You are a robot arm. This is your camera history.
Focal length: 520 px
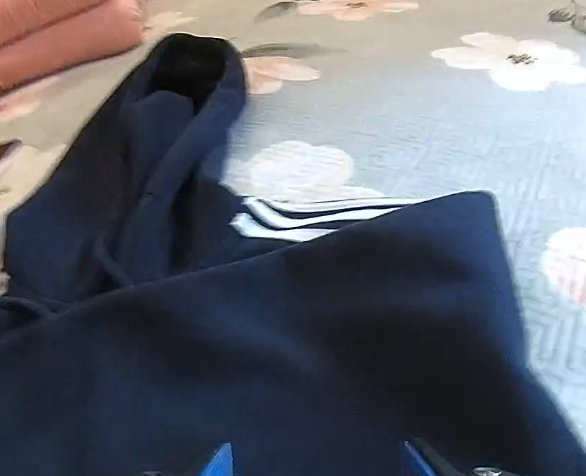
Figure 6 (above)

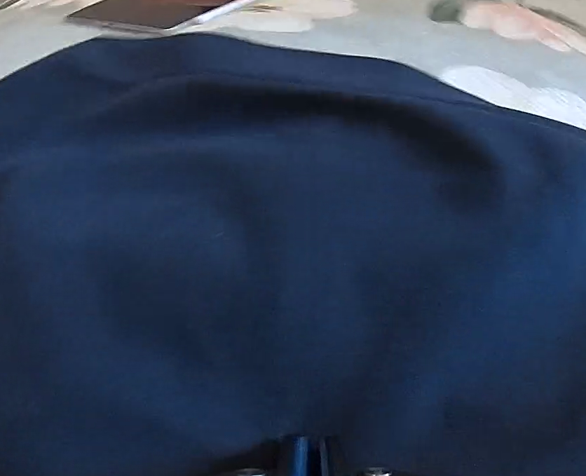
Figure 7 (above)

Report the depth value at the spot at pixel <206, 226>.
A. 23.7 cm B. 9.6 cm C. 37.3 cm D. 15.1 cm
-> D
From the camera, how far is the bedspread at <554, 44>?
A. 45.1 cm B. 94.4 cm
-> A
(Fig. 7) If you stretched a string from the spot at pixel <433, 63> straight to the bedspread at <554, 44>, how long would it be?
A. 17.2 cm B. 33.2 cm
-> A
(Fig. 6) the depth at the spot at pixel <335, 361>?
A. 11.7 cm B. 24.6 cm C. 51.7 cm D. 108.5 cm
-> B
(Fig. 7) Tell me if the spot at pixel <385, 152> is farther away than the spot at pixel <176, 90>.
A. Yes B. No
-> B
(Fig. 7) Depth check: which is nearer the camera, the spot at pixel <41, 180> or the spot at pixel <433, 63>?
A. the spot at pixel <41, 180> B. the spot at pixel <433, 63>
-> A
